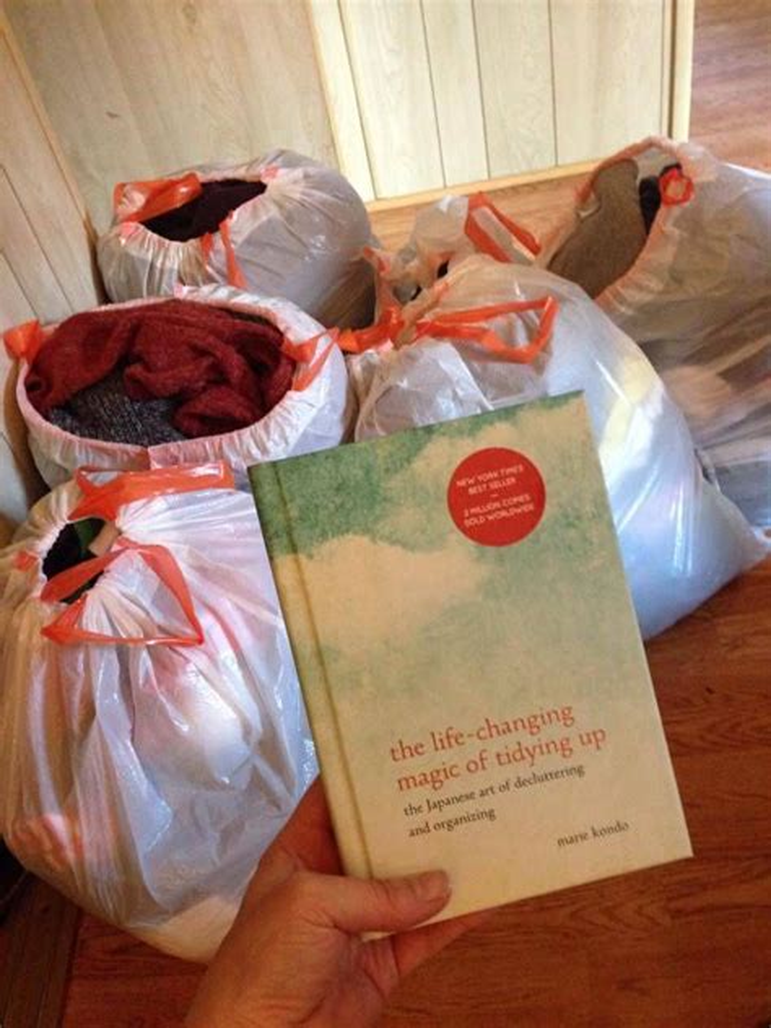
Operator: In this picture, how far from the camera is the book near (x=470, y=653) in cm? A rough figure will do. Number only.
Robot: 47
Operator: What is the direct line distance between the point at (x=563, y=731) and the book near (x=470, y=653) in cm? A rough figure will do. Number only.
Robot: 5
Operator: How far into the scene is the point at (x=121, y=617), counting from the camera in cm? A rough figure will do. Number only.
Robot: 64
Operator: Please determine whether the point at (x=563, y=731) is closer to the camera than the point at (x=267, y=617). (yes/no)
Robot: Yes
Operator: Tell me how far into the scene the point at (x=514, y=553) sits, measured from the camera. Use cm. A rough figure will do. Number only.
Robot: 47
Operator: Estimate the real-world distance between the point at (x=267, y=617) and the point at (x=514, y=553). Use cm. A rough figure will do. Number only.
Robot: 23
